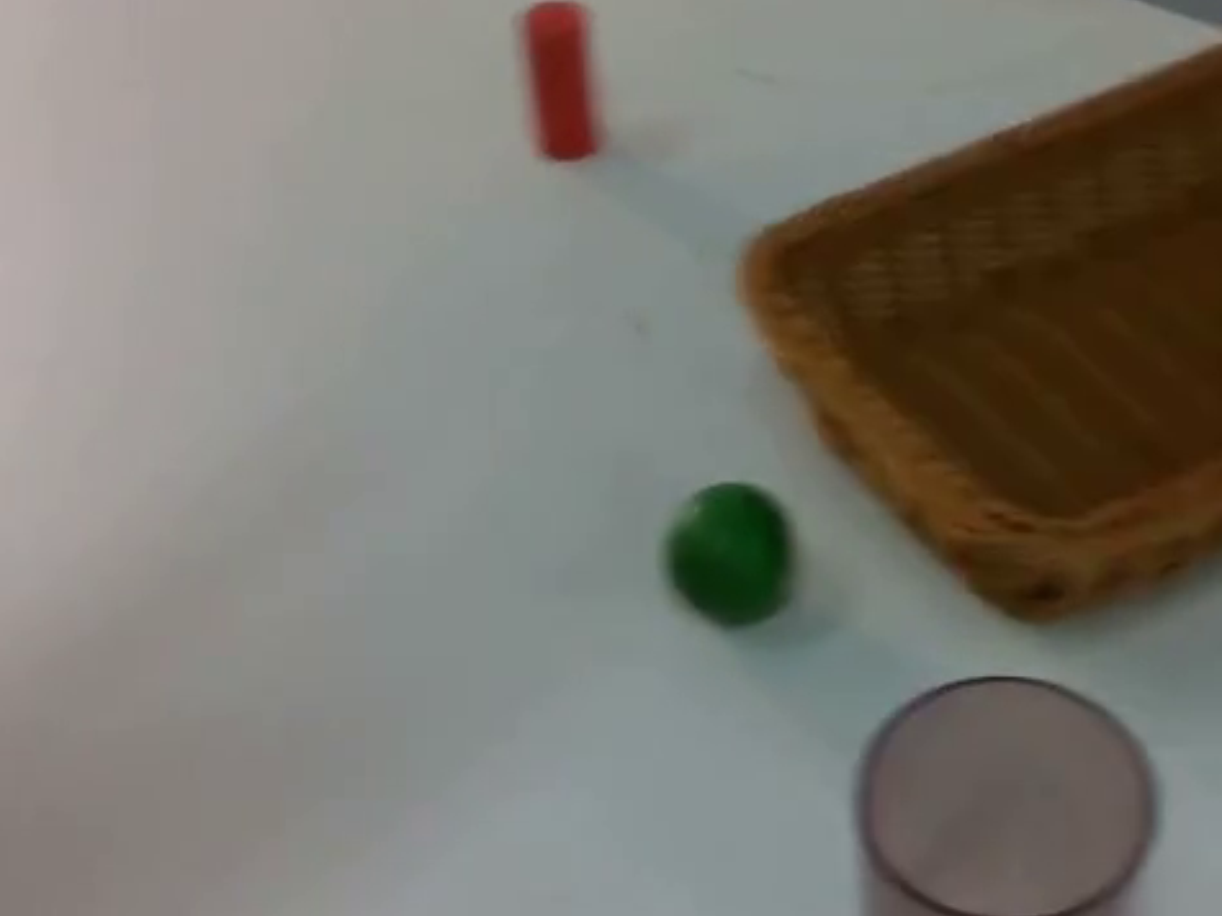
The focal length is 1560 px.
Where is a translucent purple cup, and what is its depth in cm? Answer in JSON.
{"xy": [1004, 788], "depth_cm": 40.3}
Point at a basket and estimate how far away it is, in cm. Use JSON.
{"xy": [1020, 325], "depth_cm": 61.3}
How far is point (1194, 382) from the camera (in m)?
0.590
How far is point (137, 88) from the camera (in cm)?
76.1
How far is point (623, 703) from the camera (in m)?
0.505
